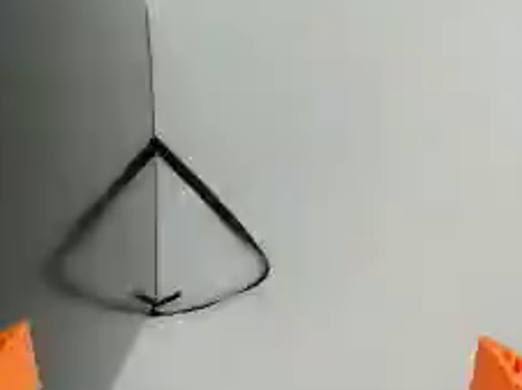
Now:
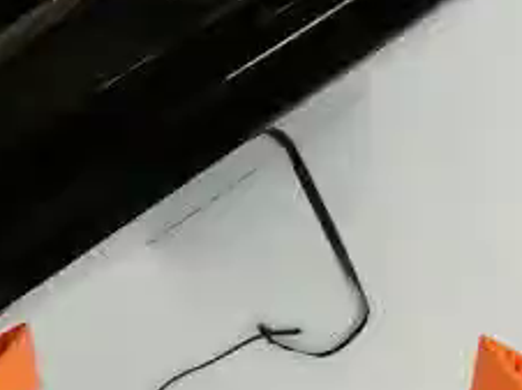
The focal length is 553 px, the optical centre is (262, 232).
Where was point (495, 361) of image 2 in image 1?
on the gripper
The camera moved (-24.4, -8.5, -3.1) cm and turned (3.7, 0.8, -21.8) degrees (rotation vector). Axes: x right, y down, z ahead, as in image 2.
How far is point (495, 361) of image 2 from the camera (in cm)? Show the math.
Match in image 1: it moves with the camera, so can't triangulate
Depth ~ 17.0 cm
